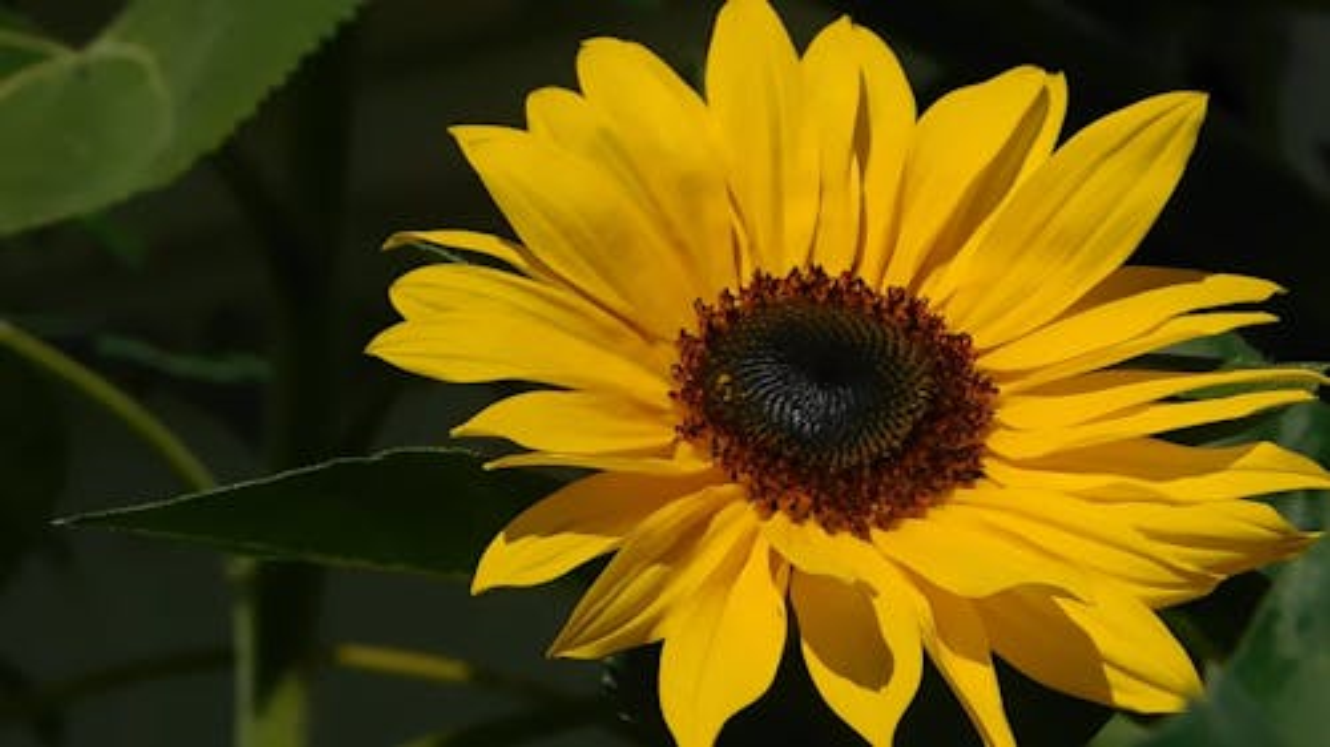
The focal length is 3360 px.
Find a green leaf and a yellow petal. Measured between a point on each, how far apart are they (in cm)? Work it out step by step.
Green leaf: at (347, 514), depth ≈ 45.9 cm
Yellow petal: at (1139, 424), depth ≈ 45.1 cm
Offset across the image ≈ 10.8 cm
Depth offset = 45.9 − 45.1 = 0.8 cm
Straight-line distance = √(offset across the image² + depth offset²) = √(10.8² + 0.8²) = 10.8 cm
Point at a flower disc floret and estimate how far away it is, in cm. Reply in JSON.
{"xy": [833, 397], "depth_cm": 49.7}
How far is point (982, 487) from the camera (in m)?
0.468
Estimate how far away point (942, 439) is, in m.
0.485
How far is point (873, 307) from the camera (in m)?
0.496
